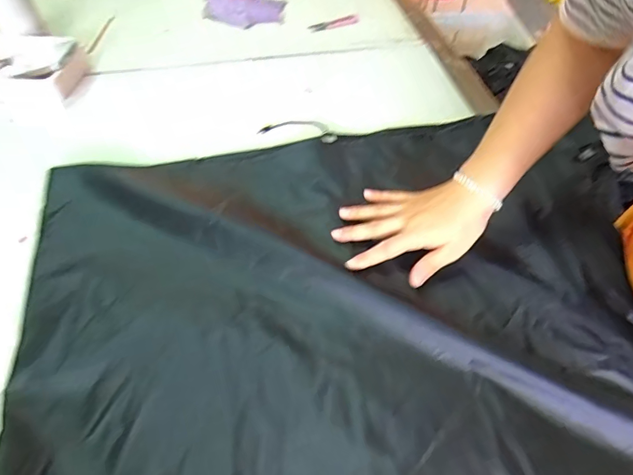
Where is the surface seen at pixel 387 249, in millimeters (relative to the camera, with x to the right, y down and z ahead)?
(75, 12, 433)

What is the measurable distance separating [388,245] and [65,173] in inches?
15.68

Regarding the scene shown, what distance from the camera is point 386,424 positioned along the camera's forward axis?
1.137 ft

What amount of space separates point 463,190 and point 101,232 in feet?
1.303

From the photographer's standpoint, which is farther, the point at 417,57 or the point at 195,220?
the point at 417,57

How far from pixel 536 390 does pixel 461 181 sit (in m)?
0.206

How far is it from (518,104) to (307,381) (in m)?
0.336

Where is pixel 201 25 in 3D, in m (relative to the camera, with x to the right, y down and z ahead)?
(-0.221, -0.408, 0.787)

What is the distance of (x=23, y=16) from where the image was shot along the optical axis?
0.654m

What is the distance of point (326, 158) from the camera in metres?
0.551

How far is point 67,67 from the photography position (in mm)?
617

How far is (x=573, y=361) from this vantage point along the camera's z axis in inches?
15.22

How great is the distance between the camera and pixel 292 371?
1.227ft

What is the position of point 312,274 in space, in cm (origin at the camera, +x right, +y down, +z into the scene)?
(-0.4, 3.8, 43.1)

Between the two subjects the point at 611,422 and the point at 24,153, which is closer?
the point at 611,422

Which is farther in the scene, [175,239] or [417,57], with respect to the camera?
[417,57]

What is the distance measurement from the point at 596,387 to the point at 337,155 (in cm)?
38.0

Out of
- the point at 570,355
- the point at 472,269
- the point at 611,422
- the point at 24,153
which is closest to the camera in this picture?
the point at 611,422

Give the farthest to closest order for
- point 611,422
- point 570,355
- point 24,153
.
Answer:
point 24,153, point 570,355, point 611,422

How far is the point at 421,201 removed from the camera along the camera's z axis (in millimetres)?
439

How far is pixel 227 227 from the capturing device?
461mm

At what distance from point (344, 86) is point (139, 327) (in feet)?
2.201

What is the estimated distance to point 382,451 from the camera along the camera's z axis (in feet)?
1.097
